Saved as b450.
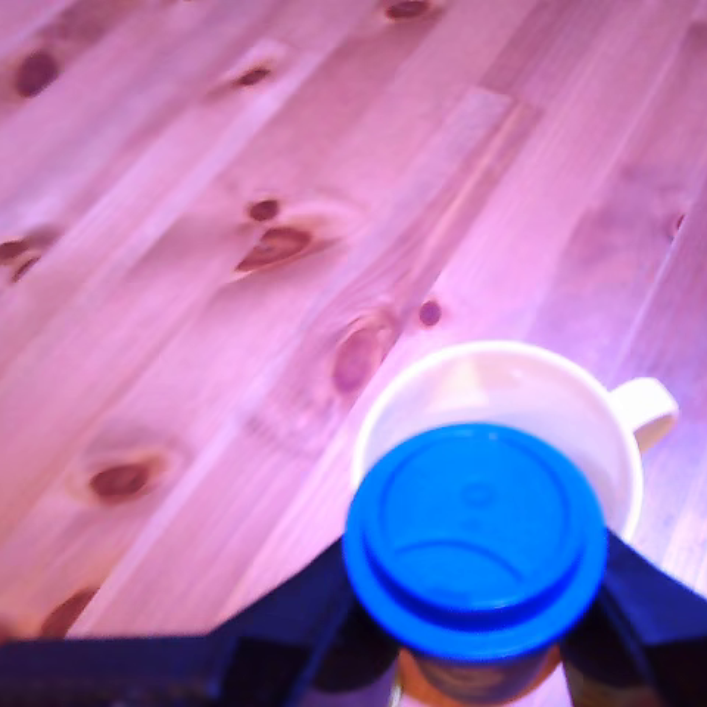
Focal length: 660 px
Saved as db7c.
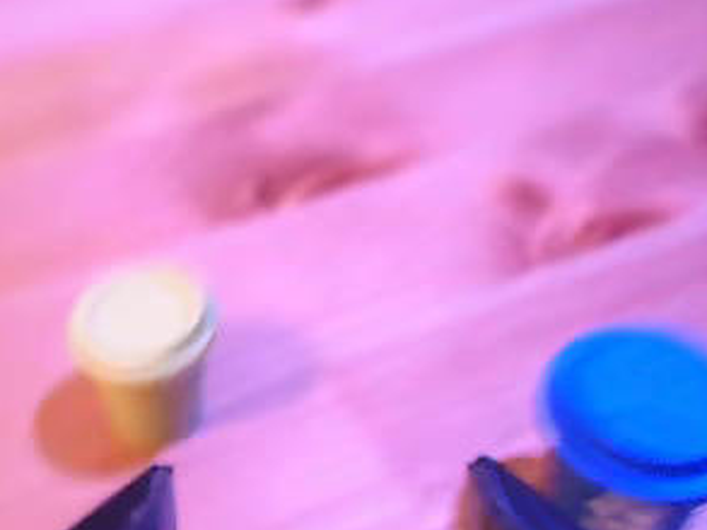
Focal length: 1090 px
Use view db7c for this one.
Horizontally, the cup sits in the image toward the left.
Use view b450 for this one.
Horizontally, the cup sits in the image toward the right.
